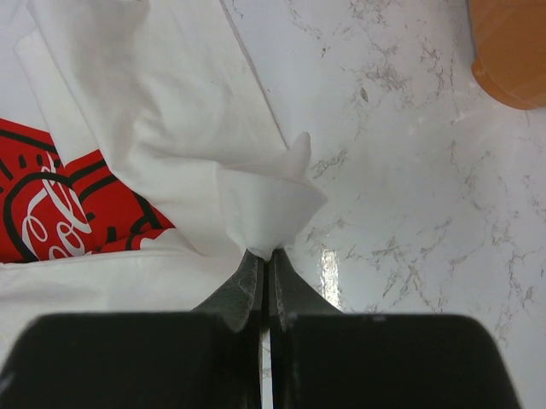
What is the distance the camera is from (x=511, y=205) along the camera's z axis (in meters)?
0.292

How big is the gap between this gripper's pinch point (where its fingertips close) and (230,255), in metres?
0.160

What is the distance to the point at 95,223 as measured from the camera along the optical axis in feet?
1.013

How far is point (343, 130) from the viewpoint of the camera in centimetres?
30.4

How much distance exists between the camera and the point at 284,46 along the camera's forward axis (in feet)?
1.019

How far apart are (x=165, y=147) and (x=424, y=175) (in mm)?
238

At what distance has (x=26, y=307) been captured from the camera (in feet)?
1.024

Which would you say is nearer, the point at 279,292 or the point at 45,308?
the point at 279,292

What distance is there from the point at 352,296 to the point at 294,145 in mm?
144

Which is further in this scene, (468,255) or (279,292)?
(468,255)

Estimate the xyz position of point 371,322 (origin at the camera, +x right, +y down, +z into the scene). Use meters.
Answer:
(0.010, 0.012, 0.034)

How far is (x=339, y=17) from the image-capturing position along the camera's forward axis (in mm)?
309

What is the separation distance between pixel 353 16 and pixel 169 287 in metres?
0.304

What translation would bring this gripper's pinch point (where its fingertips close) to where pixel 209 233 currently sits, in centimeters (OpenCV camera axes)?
(-5.5, 0.5, 15.6)

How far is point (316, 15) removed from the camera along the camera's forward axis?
0.310m

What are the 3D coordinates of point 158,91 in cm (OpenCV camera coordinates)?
(-10.8, -10.8, 31.5)

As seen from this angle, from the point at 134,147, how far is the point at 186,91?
0.072m

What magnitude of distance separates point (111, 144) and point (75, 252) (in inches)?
4.24

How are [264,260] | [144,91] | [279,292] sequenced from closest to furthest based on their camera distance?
1. [279,292]
2. [264,260]
3. [144,91]

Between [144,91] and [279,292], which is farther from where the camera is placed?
[144,91]

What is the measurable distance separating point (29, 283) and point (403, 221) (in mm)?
353

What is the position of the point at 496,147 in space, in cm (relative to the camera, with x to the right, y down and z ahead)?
(20.1, -5.1, 29.5)

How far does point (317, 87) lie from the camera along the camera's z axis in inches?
12.08

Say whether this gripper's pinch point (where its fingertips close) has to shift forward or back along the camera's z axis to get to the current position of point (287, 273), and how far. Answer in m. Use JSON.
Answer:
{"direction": "back", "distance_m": 0.043}

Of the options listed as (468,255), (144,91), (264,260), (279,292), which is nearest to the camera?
(279,292)

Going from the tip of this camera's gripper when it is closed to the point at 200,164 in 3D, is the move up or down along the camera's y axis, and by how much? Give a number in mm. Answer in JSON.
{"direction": "up", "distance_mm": 57}

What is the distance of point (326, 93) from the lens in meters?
0.306
